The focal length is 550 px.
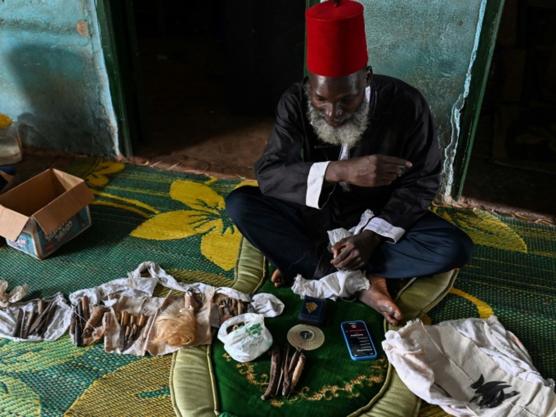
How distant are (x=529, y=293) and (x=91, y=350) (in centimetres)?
185

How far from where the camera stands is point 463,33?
2568 millimetres

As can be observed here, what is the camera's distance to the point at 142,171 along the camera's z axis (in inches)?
131

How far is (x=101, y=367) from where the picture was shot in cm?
204

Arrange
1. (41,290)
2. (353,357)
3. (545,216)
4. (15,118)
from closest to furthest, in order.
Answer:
1. (353,357)
2. (41,290)
3. (545,216)
4. (15,118)

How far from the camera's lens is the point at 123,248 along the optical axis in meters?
2.66

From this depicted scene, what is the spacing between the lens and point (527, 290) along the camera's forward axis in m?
2.42

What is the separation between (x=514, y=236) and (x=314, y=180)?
4.04 feet

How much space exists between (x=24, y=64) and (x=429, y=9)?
233cm

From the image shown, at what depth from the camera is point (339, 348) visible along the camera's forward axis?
6.84 ft

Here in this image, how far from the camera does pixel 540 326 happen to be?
2236 mm

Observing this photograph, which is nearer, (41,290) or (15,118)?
(41,290)

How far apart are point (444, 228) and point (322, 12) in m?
0.99

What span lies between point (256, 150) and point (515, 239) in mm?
1697

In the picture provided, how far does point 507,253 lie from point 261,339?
133cm

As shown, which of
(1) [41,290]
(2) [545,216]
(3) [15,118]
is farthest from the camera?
(3) [15,118]

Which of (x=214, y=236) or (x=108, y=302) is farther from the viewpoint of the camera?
(x=214, y=236)

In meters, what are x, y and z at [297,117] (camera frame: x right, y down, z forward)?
(0.08, -0.38, 2.31)

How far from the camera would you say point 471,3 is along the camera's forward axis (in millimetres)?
2492

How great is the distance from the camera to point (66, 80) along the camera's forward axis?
10.7 feet

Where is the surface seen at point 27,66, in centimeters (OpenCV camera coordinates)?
(-149, -84, 328)

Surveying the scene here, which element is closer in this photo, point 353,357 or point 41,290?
point 353,357

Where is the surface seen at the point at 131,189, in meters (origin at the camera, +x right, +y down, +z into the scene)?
(-0.84, -0.11, 3.14)
